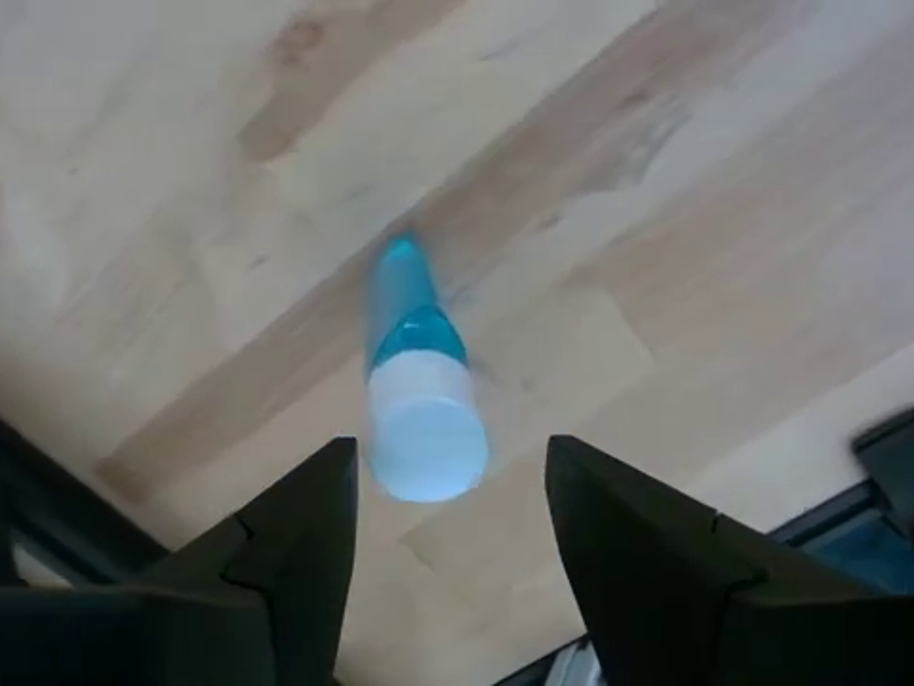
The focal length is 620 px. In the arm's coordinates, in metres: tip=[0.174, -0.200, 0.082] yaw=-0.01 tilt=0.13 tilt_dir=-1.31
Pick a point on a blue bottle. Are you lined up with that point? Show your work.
Blue bottle: at (427, 408)
Going straight down, the gripper lands at: (448, 456)
Error right in the image ~ -0.004 m
Error up in the image ~ 0.010 m
Image right, in the arm's axes = (cos(yaw), sin(yaw)) = (cos(-0.01), sin(-0.01)) = (1.000, -0.010)
Image up, in the arm's axes = (-sin(yaw), cos(yaw)) = (0.010, 1.000)
Move = error right * image right + error up * image up = -0.004 * (1.000, -0.010) + 0.010 * (0.010, 1.000) = (-0.004, 0.010) m
Goal = tip + move = (0.174, -0.200) + (-0.004, 0.010) = (0.170, -0.190) m
Length of the move = sqrt((-0.004)**2 + 0.010**2) = 0.011 m
Lined up (within 0.02 m)? 0.011 < 0.02, so yes
